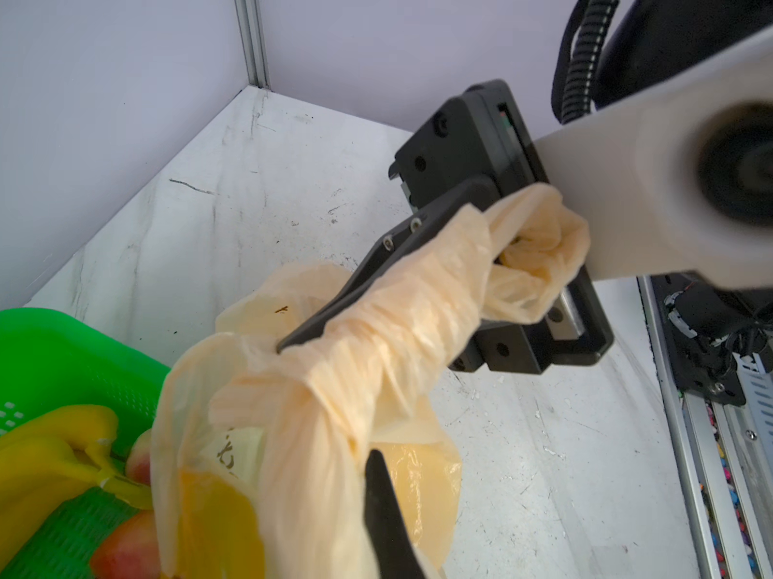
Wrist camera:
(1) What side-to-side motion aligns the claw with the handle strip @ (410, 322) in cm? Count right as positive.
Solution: 1.1
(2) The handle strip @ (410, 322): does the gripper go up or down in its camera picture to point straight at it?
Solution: up
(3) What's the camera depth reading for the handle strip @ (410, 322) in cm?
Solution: 7.2
